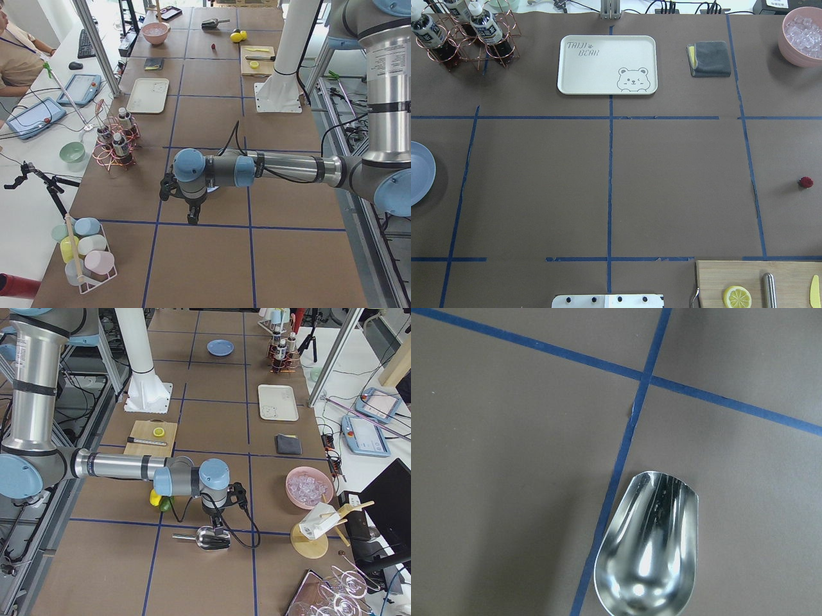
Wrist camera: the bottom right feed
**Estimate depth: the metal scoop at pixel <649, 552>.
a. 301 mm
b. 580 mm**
a. 301 mm

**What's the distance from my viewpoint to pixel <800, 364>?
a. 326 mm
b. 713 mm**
a. 326 mm

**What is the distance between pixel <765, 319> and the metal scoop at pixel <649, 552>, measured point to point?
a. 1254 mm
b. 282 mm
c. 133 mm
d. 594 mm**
b. 282 mm

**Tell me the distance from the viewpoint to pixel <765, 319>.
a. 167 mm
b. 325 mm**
b. 325 mm

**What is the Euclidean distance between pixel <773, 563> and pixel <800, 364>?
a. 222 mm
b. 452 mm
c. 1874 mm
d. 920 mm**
a. 222 mm

